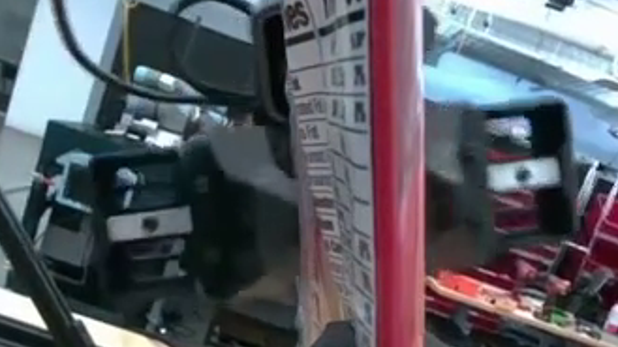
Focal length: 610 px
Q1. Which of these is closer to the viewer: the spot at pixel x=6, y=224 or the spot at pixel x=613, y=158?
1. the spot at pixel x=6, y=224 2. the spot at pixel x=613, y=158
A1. 1

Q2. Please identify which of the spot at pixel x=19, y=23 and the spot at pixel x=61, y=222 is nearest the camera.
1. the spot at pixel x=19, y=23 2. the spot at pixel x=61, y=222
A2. 2

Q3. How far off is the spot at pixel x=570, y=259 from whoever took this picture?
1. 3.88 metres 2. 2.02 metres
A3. 1

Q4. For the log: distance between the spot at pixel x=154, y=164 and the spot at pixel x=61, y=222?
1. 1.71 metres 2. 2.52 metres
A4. 2

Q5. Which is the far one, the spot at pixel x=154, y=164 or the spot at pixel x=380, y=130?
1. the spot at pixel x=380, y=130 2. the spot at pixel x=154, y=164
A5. 2

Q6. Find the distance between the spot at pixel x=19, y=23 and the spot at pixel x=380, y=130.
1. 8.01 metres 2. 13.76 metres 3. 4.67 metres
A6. 3

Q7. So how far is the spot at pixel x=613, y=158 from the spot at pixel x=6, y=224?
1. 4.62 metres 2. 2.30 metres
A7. 1

